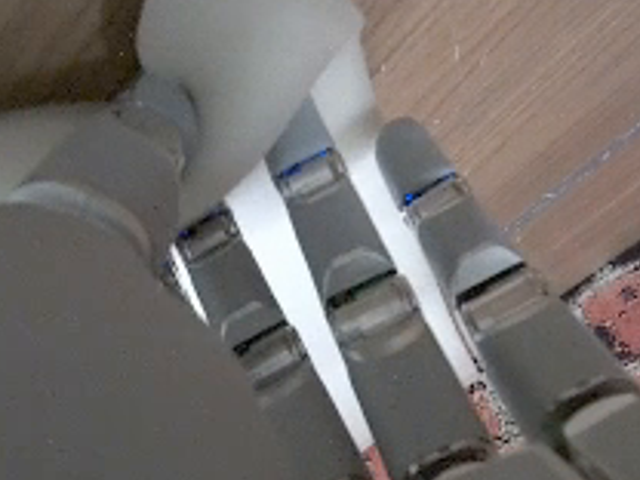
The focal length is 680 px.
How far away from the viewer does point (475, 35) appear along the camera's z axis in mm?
162

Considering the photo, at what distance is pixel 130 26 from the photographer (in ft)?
0.361

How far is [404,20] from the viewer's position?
146 mm

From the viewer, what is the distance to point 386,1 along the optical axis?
5.47 inches
